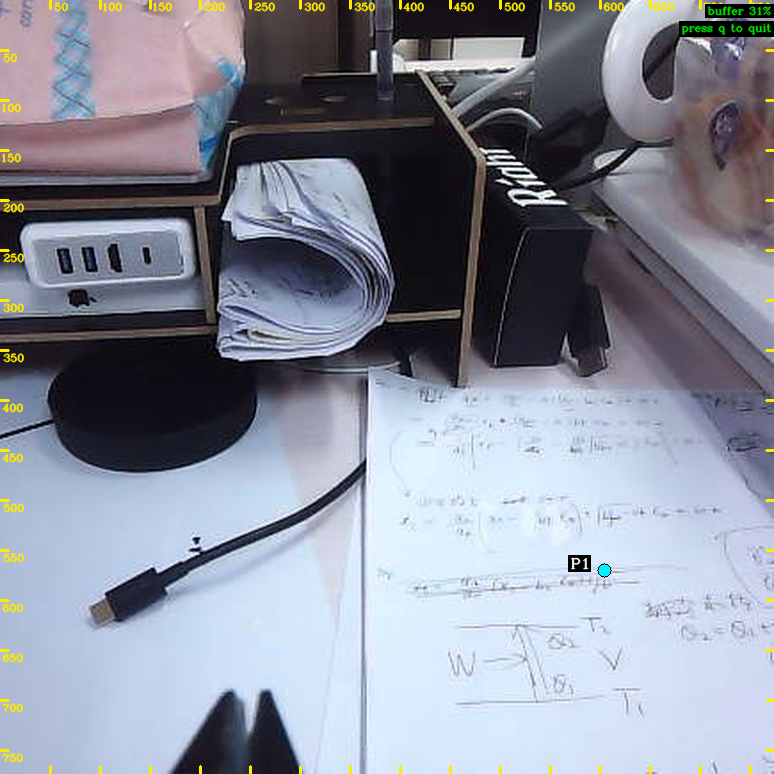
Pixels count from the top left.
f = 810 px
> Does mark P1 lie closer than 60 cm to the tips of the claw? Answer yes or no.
Yes
